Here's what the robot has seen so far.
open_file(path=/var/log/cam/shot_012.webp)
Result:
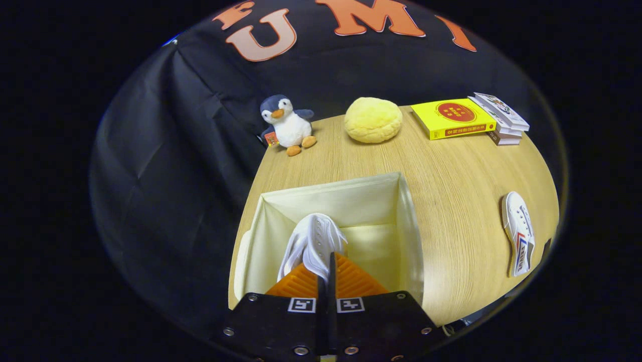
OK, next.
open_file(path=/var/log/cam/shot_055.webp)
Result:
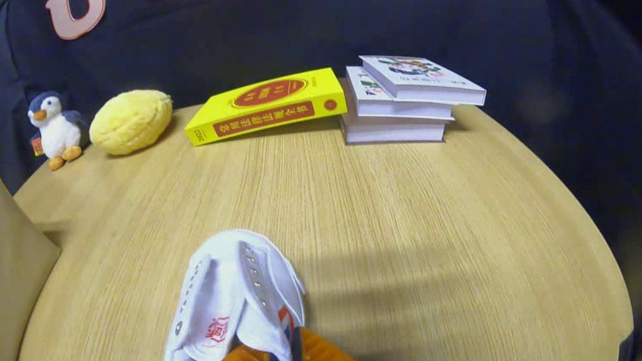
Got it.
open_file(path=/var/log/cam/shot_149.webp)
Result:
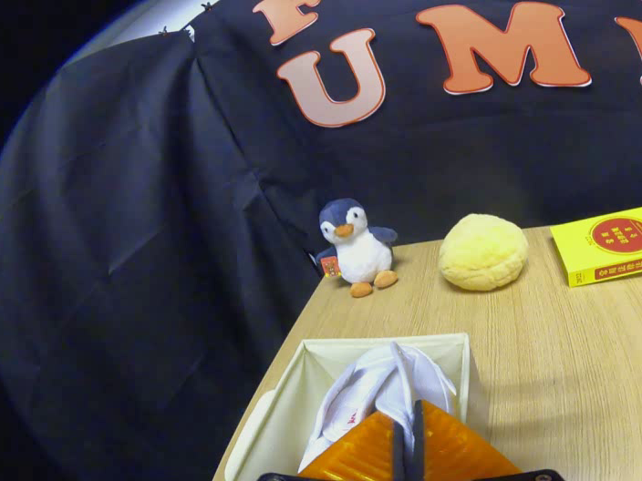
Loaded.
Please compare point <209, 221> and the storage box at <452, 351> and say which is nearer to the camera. storage box at <452, 351>
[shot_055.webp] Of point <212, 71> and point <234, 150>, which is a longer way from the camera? point <212, 71>
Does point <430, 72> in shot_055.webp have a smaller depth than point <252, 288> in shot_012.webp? no
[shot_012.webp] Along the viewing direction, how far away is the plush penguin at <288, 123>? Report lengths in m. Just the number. 0.455
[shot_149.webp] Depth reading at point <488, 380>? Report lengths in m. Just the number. 0.313
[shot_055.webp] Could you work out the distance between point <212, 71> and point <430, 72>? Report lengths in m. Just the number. 0.523
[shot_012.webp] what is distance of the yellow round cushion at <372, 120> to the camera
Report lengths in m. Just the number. 0.364
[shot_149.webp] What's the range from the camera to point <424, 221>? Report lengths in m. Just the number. 0.803
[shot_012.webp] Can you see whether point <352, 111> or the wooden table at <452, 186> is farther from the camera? point <352, 111>
